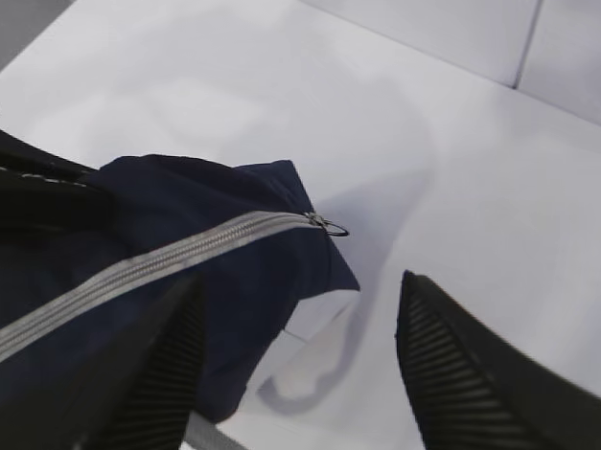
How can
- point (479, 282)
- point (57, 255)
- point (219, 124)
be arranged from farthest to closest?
point (219, 124) → point (479, 282) → point (57, 255)

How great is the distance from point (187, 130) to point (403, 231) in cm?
28.5

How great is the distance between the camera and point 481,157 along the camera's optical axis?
46.4 cm

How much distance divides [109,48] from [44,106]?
119 mm

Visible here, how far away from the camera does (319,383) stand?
0.42 metres

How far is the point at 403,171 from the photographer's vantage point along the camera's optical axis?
1.568ft

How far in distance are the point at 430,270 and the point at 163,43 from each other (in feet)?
1.51

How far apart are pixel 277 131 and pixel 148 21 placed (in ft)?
0.94

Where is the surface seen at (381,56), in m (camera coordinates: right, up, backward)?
(0.094, 0.194, -0.536)

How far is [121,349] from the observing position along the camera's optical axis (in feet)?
0.28

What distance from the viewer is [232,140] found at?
0.54m

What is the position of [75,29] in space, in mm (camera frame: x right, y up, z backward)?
(-330, 287, -686)

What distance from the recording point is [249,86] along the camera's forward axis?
0.57m

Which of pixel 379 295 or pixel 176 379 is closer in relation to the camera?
pixel 176 379

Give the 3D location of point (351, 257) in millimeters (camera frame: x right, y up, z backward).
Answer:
(49, -31, -458)

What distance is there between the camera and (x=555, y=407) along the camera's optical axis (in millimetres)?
67

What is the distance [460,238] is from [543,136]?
0.435 ft

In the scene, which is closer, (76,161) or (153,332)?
(153,332)

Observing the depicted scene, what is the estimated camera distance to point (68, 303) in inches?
7.46

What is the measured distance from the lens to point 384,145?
494 mm

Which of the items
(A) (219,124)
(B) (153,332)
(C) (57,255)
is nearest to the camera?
(B) (153,332)

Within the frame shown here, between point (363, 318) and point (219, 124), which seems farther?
point (219, 124)

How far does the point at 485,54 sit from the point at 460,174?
12.2 centimetres
